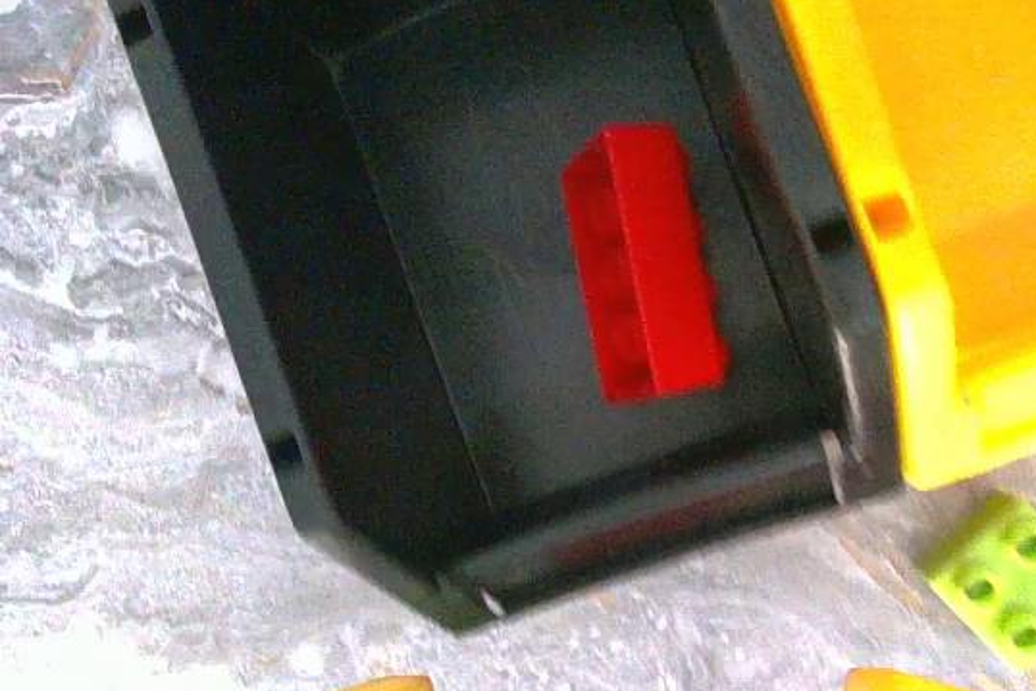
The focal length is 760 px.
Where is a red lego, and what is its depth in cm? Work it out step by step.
Pixel: (636, 228)
Edge pixels: (615, 125), (669, 395)
Size in pixels = sqrt((669 - 615)**2 + (395 - 125)**2) = 275 px
Real size ~ 6.5 cm
Depth = focal length * real size / size in pixels = 760 * 6.5 / 275 = 18.0 cm
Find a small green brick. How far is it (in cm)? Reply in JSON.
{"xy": [1011, 578], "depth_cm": 18.6}
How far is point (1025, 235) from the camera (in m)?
0.196
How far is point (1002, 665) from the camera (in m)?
0.208
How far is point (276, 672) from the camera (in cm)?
24.0
